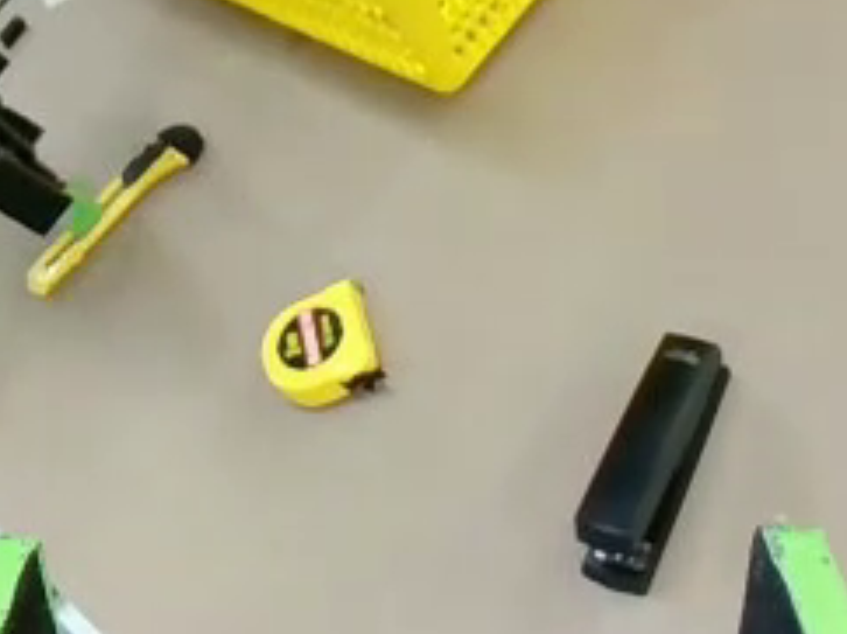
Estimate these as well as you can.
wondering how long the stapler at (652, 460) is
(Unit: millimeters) Roughly 121 millimeters.
